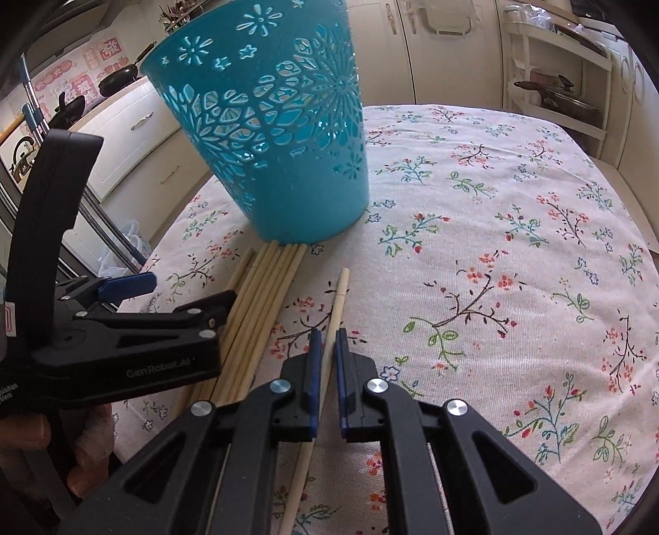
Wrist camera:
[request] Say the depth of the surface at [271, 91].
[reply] 8.7cm
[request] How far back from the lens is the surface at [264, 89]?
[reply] 8.5cm
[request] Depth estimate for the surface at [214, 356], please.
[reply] 9.3cm
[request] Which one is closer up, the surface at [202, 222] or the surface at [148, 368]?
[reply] the surface at [148, 368]
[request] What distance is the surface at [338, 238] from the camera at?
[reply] 17.4cm
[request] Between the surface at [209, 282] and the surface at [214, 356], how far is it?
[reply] 10.2cm
